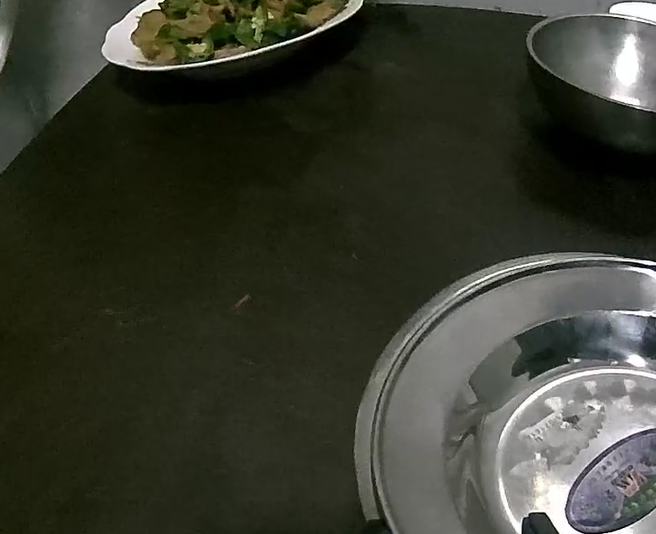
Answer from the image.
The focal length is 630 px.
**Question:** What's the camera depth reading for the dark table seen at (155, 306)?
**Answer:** 28.6 cm

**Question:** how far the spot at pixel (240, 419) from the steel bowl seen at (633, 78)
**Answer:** 28.4 cm

